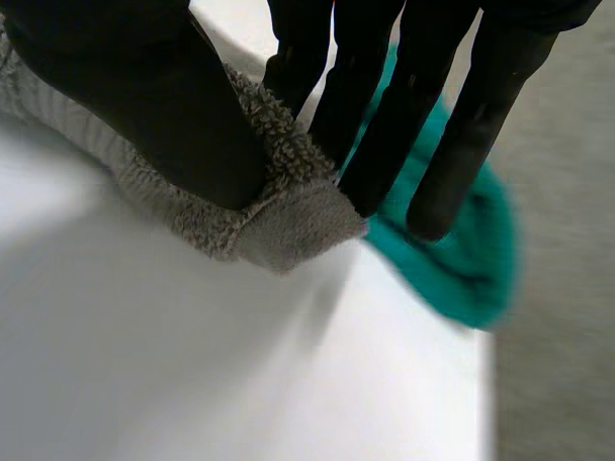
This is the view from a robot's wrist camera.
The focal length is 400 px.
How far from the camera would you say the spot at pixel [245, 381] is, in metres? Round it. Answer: About 0.15 metres from the camera.
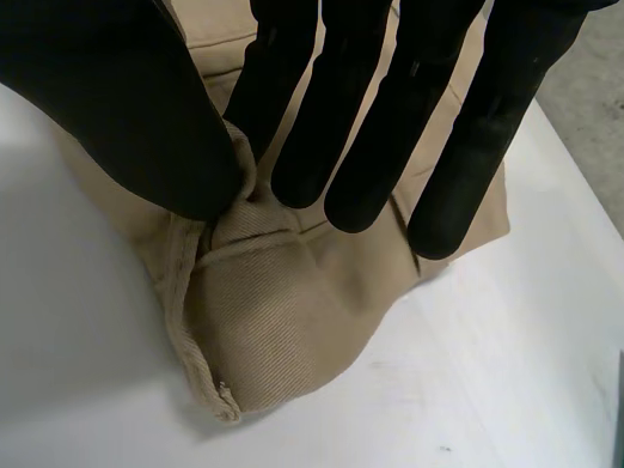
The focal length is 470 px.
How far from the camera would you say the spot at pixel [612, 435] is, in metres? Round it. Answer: About 0.30 metres from the camera.
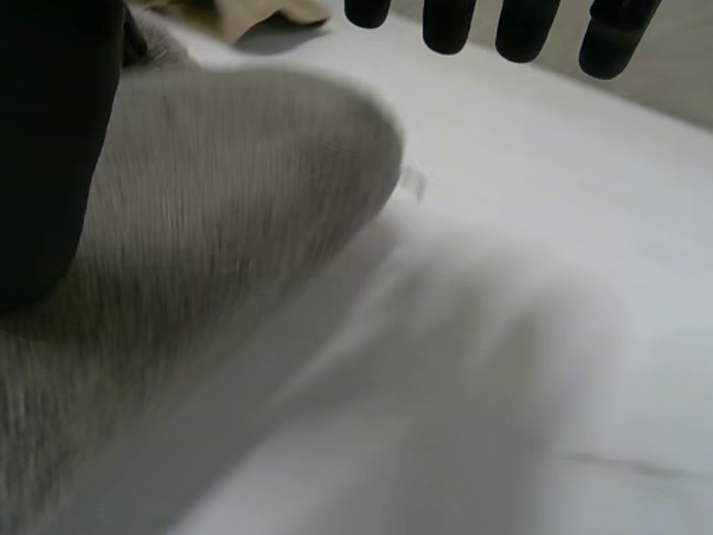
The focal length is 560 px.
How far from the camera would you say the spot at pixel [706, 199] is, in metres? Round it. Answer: About 0.39 metres from the camera.
